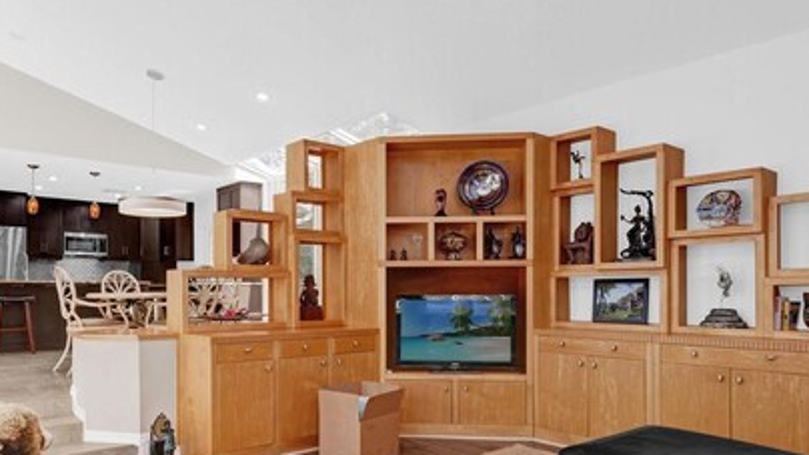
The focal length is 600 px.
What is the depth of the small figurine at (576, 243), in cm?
465.6
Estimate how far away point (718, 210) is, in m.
3.869
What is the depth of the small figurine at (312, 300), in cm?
499.2
